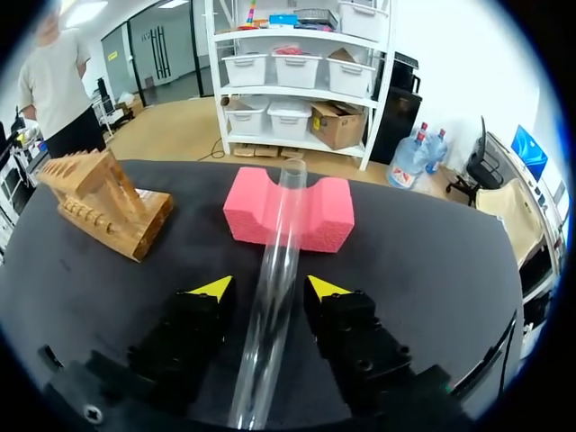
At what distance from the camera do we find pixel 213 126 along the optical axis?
76.24 inches

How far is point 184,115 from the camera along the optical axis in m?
2.247

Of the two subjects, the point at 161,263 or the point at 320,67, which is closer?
the point at 161,263

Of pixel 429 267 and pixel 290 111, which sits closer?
pixel 429 267

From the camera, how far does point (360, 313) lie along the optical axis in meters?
0.067

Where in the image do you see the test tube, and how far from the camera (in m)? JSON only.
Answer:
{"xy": [281, 226], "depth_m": 0.123}

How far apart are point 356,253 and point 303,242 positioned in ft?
0.150

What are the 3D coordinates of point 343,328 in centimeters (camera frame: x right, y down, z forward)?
(2.7, 4.8, 6.3)

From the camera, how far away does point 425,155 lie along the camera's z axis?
1.001m

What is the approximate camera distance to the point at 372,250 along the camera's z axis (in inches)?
5.40

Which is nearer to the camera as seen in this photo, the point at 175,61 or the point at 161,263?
the point at 161,263

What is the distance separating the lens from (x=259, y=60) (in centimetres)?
92.1

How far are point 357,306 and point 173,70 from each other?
3.957 metres

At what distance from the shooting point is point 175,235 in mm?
145

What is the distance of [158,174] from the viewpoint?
0.652 ft

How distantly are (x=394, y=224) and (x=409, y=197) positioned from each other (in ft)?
0.178

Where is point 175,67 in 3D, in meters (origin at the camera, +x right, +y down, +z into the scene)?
(-1.797, -2.557, 2.349)

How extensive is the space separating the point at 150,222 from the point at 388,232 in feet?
0.676

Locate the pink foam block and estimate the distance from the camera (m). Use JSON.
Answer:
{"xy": [328, 214], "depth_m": 0.112}
